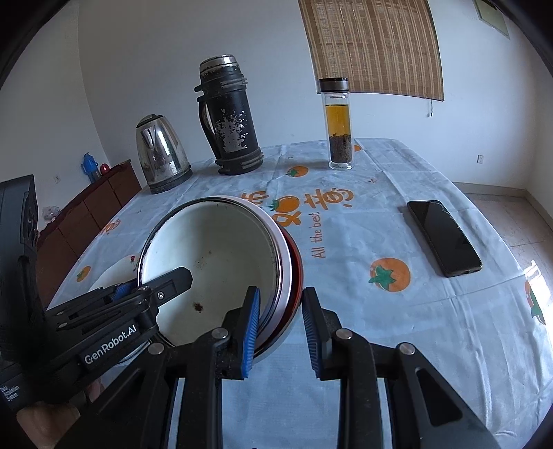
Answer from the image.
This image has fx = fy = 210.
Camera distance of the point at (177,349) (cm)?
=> I'd say 7.2 cm.
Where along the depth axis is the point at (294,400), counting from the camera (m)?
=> Close to 0.144 m.
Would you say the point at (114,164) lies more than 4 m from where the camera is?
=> no
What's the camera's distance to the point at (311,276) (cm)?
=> The depth is 25.0 cm.
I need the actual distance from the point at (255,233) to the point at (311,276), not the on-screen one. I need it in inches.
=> Roughly 4.7 in in a straight line.
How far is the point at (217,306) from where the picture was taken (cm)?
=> The camera is 15.9 cm from the point at (217,306).
